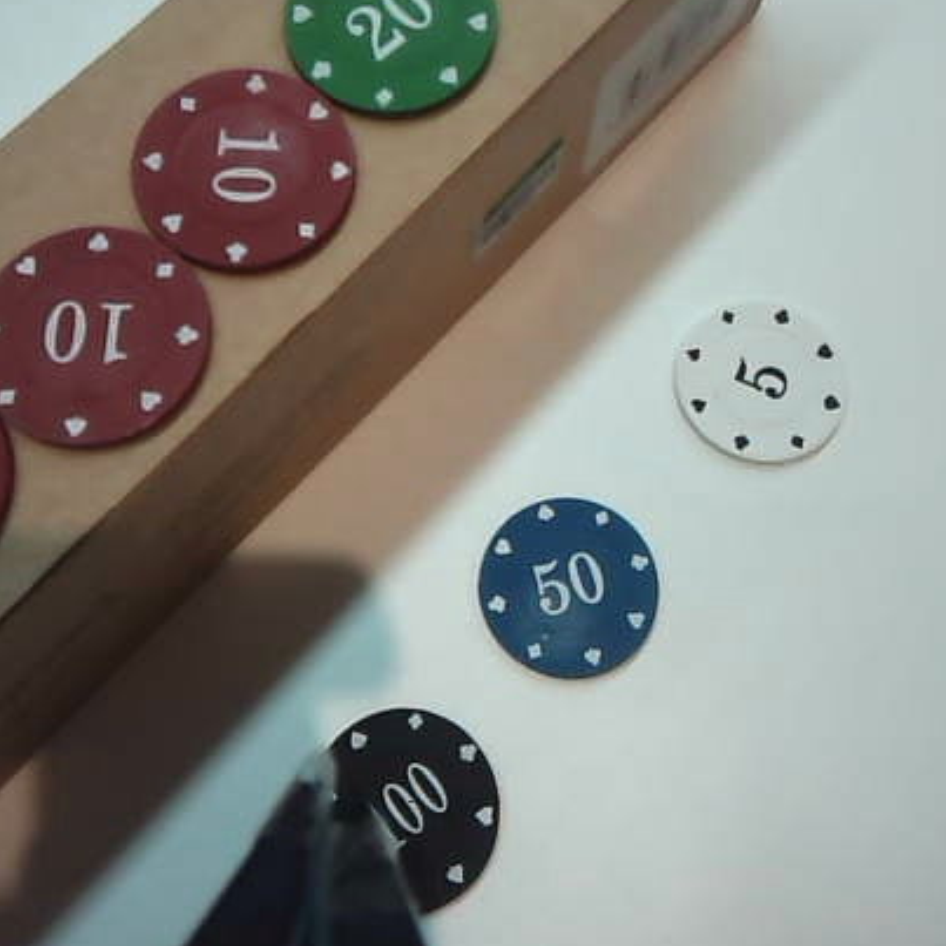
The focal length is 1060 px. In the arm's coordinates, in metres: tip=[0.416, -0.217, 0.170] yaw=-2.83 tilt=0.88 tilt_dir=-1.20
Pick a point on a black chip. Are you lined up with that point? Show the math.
Black chip: at (416, 806)
Where the gripper would land if lowered vertically: (423, 822)
Gap right in the picture ≈ -0.001 m
Gap up in the picture ≈ 0.003 m
Picture right, in the arm's axes = (cos(yaw), sin(yaw)) = (cos(-2.83), sin(-2.83)) = (-0.952, -0.307)
Picture up, in the arm's axes = (-sin(yaw), cos(yaw)) = (0.307, -0.952)
Move = gap right * picture right + gap up * picture up = -0.001 * (-0.952, -0.307) + 0.003 * (0.307, -0.952) = (0.002, -0.003) m
New position = tip + move = (0.416, -0.217) + (0.002, -0.003) = (0.418, -0.220) m
Distance to move = sqrt(0.002^2 + (-0.003)^2) = 0.004 m
Lined up (within 0.02 m)? 0.004 < 0.02, so yes
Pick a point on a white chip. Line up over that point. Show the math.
White chip: at (761, 381)
Where the gripper would land if lowered vertically: (423, 822)
Gap right in the picture ≈ 0.076 m
Gap up in the picture ≈ 0.094 m
Picture right, in the arm's axes = (cos(yaw), sin(yaw)) = (cos(-2.83), sin(-2.83)) = (-0.952, -0.307)
Picture up, in the arm's axes = (-sin(yaw), cos(yaw)) = (0.307, -0.952)
Move = gap right * picture right + gap up * picture up = 0.076 * (-0.952, -0.307) + 0.094 * (0.307, -0.952) = (-0.043, -0.113) m
New position = tip + move = (0.416, -0.217) + (-0.043, -0.113) = (0.373, -0.330) m
Distance to move = sqrt((-0.043)^2 + (-0.113)^2) = 0.121 m
Lined up before moving (within 0.02 m)? 0.121 >= 0.02, so no
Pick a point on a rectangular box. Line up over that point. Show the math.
Rectangular box: at (273, 381)
Where the gripper would land if lowered vertically: (423, 822)
Gap right in the picture ≈ -0.023 m
Gap up in the picture ≈ 0.071 m
Picture right, in the arm's axes = (cos(yaw), sin(yaw)) = (cos(-2.83), sin(-2.83)) = (-0.952, -0.307)
Picture up, in the arm's axes = (-sin(yaw), cos(yaw)) = (0.307, -0.952)
Move = gap right * picture right + gap up * picture up = -0.023 * (-0.952, -0.307) + 0.071 * (0.307, -0.952) = (0.044, -0.061) m
New position = tip + move = (0.416, -0.217) + (0.044, -0.061) = (0.460, -0.278) m
Distance to move = sqrt(0.044^2 + (-0.061)^2) = 0.075 m
Lined up before moving (within 0.02 m)? 0.075 >= 0.02, so no
